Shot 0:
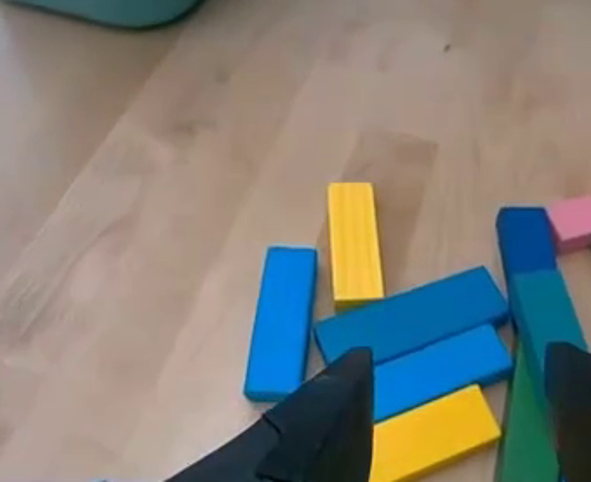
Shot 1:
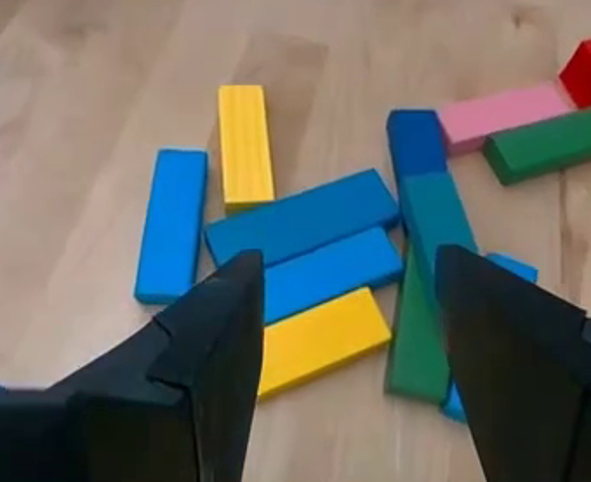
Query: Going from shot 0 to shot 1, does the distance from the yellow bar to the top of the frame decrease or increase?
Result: decrease
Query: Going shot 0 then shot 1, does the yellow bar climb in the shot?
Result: yes
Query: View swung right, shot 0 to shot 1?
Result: yes
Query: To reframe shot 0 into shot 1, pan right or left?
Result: right
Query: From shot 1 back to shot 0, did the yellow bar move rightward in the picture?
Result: yes
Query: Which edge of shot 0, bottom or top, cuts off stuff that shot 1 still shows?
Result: bottom
